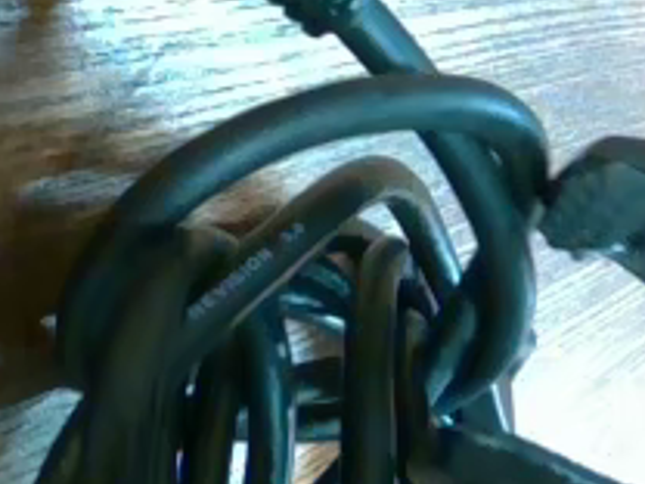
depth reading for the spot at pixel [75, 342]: 4.0 inches
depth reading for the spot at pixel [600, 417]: 12.2 inches
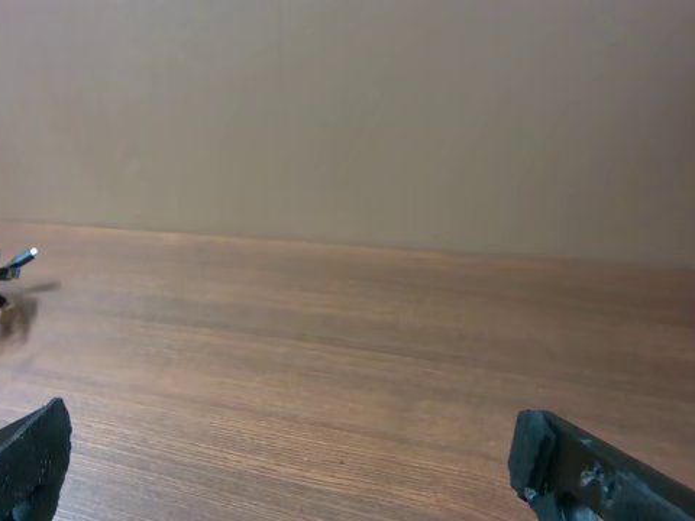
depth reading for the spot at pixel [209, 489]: 11.5 inches
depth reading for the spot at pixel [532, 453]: 3.8 inches
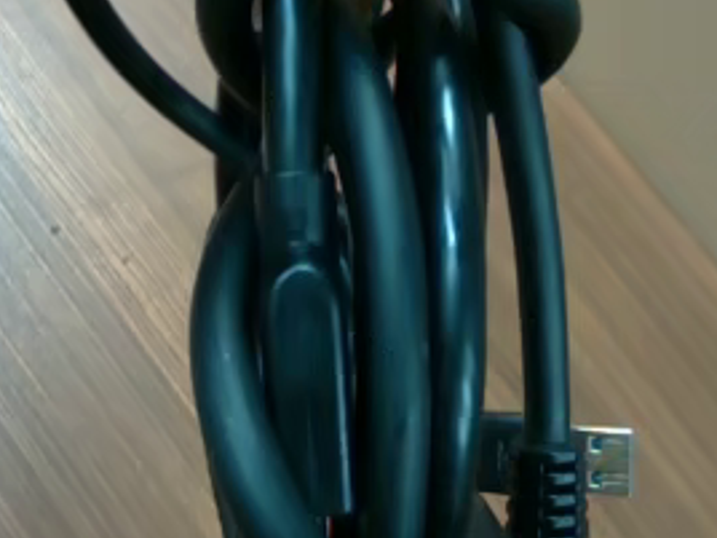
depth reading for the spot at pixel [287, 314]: 3.2 inches
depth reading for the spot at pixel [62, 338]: 14.2 inches
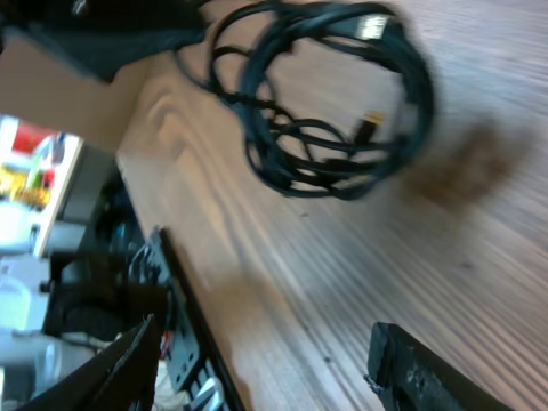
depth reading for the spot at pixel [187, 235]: 20.4 inches
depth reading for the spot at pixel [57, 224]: 88.8 inches
